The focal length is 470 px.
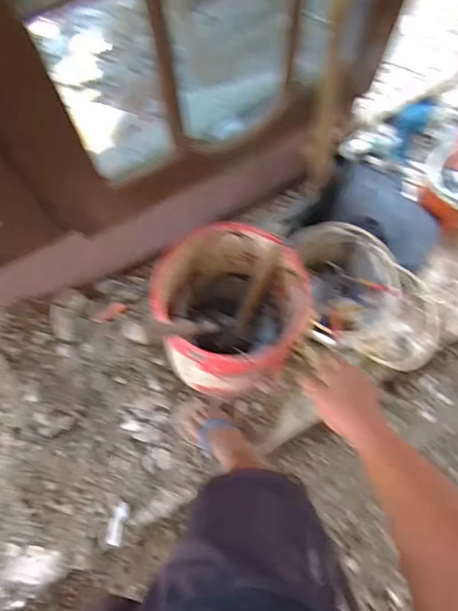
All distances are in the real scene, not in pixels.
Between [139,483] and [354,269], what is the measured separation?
0.795m

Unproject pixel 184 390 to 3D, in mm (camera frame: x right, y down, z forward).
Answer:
(-118, 225, 1263)

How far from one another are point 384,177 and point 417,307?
38.0 cm

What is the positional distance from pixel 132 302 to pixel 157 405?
0.985ft

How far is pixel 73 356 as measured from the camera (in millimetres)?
1215

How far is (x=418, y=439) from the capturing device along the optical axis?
4.371 ft

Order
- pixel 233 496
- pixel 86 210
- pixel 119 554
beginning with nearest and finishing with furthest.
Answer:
pixel 233 496, pixel 86 210, pixel 119 554

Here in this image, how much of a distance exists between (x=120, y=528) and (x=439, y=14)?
6.361 ft

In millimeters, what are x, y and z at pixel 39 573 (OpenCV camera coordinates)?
(-478, 677, 1199)

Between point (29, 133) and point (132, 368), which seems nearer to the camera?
point (29, 133)

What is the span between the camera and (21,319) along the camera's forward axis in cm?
119.4

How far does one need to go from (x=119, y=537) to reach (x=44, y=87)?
1074 millimetres

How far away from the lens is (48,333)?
1.201m

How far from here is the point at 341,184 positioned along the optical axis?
139.6cm

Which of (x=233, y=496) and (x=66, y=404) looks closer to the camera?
(x=233, y=496)

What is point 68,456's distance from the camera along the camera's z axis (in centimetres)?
117.1

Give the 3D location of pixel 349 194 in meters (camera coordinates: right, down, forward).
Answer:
(0.351, -0.325, 1.383)

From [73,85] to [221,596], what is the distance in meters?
1.422

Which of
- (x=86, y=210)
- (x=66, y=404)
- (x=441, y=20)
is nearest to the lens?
(x=86, y=210)

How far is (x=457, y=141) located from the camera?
132.6 centimetres

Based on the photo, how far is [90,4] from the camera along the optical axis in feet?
5.162

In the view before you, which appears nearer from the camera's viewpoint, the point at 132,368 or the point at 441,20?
the point at 132,368

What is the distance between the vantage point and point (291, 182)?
129.9 centimetres
